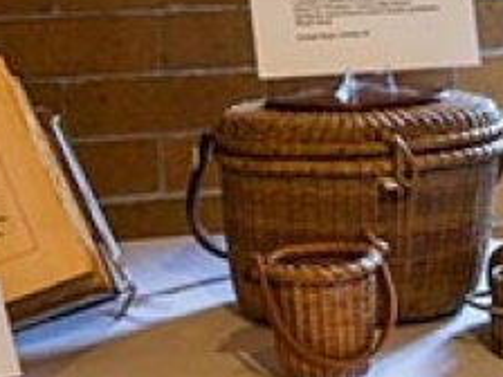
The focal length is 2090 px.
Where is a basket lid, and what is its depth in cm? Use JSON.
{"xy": [360, 126], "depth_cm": 164.4}
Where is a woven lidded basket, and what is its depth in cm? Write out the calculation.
Position in the image: (362, 189)
Edge pixels: (189, 185), (492, 191)
Apparent size = √((492 - 189)² + (191 - 185)²) = 303 px
Actual size ≈ 24.2 cm
Depth = focal length · actual size / apparent size = 2090 · 24.2 / 303 = 166.9 cm
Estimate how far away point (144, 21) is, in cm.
215.4
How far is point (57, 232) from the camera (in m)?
1.68
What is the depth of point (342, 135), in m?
1.64
